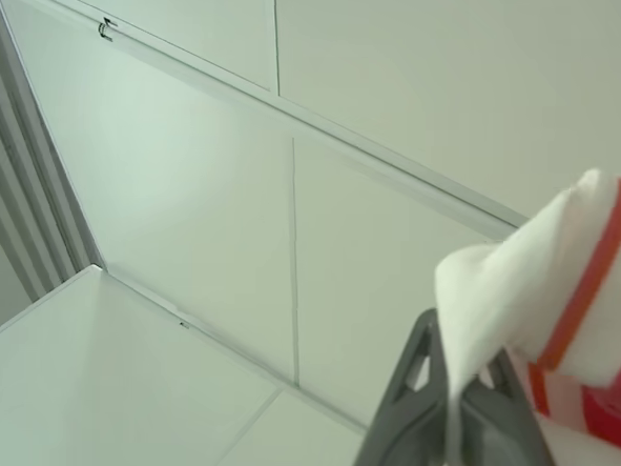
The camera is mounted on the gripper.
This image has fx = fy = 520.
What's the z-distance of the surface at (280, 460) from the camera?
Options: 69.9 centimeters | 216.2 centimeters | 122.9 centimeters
122.9 centimeters
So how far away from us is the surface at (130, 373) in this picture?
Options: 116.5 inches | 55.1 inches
55.1 inches
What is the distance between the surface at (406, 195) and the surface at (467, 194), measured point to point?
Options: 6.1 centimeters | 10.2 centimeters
10.2 centimeters
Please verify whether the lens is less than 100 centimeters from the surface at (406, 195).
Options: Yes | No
Yes
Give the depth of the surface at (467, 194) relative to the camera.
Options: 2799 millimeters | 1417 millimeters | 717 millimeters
717 millimeters
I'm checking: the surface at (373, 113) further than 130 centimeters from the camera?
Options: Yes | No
No
